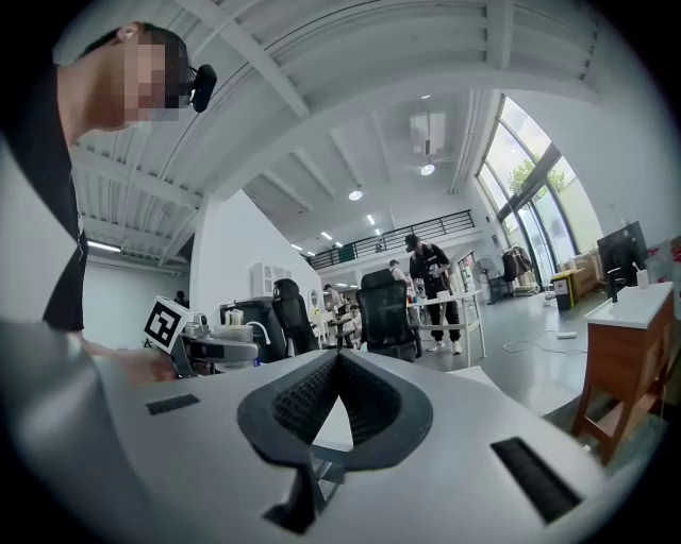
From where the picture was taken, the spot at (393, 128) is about 394 centimeters away.
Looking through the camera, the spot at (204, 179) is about 152 centimeters away.
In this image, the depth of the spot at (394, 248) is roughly 642 centimeters.
